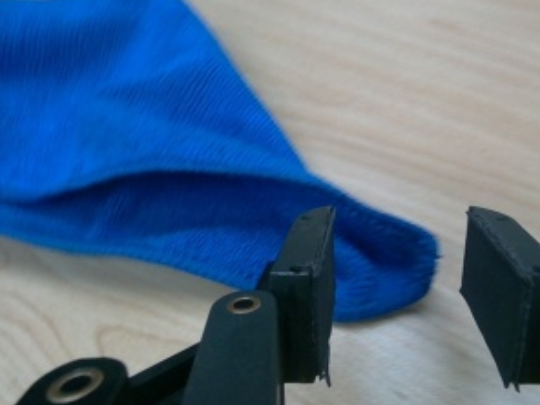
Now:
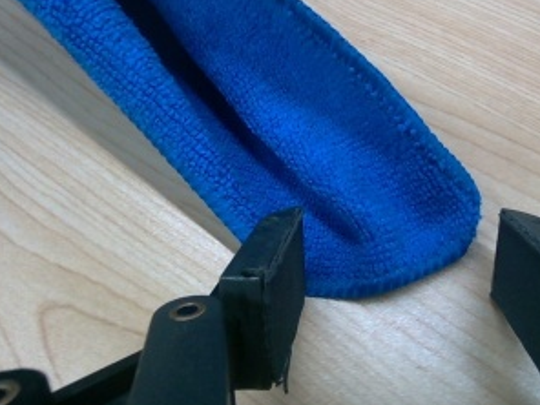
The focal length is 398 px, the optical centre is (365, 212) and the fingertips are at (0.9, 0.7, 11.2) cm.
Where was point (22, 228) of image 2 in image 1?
[76, 271]
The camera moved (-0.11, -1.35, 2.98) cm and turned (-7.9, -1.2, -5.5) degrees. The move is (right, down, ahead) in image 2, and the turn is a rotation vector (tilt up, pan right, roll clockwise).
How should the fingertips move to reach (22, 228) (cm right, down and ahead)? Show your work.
Same point in image 1: (76, 271)
Lens distortion: small
With the camera's turn undone = (76, 271) rotated by (7.9, 1.2, 5.5) degrees = (89, 188)
Disparity in x = 89 - 22 = 67 px
Pixels from centre = 89 - 365 = -276 px
Depth = (focal length * move right - pixels from centre * move ahead) / disparity = (398 * (-0.11) - (-276) * 2.98) / 67 = (-43.78 - (-822.48)) / 67 = 778.7 / 67 = 11.6 cm
Right of the camera = (x - centre x) * depth / focal length = (22 - 365) * 11.6 / 398 = -10.0 cm
Down from the camera = (y - centre y) * depth / focal length = (228 - 212) * 11.6 / 398 = 0.5 cm
From the fingertips = (right, down, depth) - fingertips = (-10.0, 0.5, 11.6) - (0.9, 0.7, 11.2) = (-10.9, -0.2, 0.4) cm
Between the fingers? no
